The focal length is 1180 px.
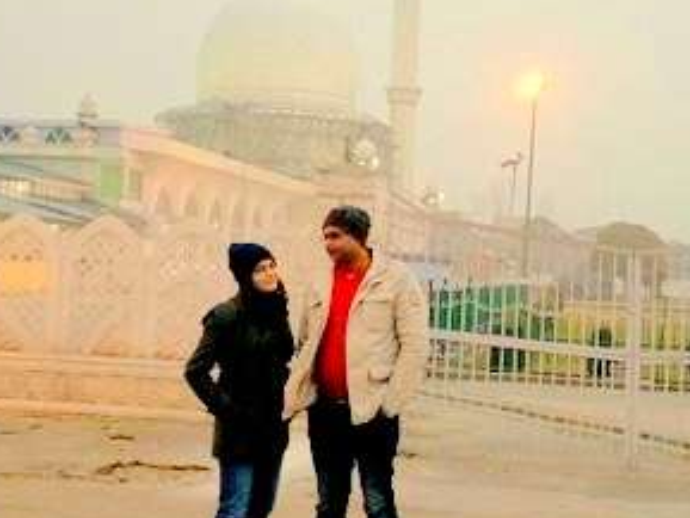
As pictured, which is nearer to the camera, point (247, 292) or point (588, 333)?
point (247, 292)

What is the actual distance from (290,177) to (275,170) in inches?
29.2

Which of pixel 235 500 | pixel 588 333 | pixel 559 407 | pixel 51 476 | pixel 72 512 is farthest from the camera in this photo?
pixel 559 407

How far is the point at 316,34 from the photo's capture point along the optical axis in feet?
174

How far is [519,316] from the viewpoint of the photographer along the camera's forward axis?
9.02 meters

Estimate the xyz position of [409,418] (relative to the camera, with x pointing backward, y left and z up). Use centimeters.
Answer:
(-999, -54, -134)

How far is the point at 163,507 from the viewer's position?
21.0 ft

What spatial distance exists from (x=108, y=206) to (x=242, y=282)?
33108mm

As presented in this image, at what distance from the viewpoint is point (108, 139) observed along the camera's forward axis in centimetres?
3918

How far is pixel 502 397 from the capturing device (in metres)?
10.0

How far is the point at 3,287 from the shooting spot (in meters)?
10.2

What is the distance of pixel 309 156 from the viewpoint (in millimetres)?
51673

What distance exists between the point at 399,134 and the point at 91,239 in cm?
4701

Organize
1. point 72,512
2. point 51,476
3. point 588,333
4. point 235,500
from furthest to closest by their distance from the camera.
1. point 588,333
2. point 51,476
3. point 72,512
4. point 235,500

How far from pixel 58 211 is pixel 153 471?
24.8 metres

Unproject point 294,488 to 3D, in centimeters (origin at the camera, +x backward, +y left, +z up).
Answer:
(-711, 30, -136)

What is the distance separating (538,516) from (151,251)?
4475mm

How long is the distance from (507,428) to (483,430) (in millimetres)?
295

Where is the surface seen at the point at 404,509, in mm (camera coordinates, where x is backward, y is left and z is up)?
(-6603, -329, -1381)

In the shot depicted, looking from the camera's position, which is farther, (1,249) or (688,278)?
(1,249)

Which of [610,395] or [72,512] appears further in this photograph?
[610,395]

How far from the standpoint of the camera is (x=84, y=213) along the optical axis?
32.1 m

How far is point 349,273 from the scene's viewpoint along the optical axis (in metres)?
4.39
